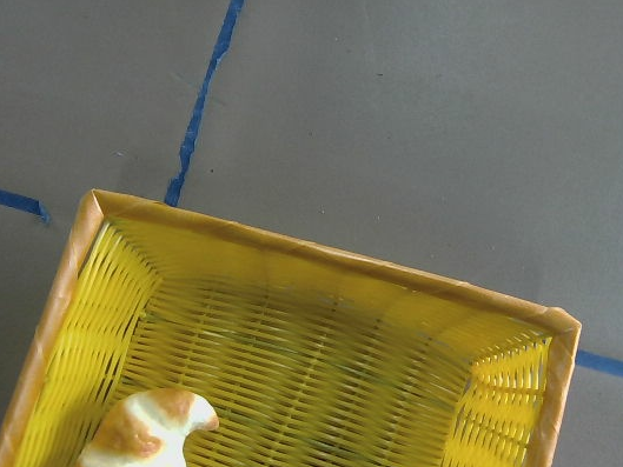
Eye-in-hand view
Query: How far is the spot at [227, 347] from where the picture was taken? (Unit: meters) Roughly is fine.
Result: 0.36
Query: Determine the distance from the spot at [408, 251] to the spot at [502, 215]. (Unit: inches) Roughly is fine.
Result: 3
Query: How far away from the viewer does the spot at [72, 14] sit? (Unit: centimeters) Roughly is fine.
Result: 40
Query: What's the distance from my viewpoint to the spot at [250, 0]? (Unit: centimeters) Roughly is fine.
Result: 40
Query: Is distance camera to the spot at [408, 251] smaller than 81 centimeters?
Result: Yes
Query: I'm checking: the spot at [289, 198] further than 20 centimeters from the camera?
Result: Yes
